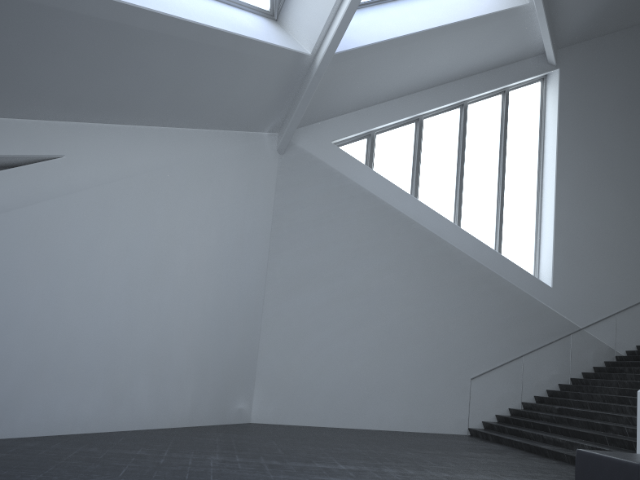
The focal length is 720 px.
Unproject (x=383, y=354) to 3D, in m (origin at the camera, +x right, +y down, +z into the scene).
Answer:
(1.40, 2.52, 15.82)

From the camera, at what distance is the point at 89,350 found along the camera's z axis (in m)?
10.1

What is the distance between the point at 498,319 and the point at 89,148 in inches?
424

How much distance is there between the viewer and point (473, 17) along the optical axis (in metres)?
15.7

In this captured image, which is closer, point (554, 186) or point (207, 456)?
point (207, 456)

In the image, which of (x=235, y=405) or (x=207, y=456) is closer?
(x=207, y=456)

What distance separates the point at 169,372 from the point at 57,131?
431cm

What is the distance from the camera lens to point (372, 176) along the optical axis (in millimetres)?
16253

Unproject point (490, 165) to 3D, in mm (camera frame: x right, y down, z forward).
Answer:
(4381, -1903, 18470)

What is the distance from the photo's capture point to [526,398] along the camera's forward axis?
17280mm

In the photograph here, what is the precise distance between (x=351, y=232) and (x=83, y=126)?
23.2ft

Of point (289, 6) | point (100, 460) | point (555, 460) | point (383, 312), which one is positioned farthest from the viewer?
point (383, 312)

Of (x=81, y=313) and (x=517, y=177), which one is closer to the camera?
(x=81, y=313)

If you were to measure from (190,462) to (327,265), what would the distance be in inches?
307

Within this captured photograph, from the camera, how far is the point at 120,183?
10654 mm

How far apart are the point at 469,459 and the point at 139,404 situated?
517 centimetres

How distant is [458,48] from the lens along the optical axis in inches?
646

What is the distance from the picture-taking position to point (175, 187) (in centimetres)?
1192

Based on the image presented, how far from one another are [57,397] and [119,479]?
3319 millimetres

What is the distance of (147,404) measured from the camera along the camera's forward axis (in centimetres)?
1132

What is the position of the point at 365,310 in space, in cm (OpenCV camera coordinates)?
(99, 155, 1575)

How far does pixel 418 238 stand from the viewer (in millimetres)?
16563

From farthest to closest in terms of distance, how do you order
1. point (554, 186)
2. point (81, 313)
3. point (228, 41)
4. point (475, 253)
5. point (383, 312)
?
point (554, 186), point (475, 253), point (383, 312), point (228, 41), point (81, 313)
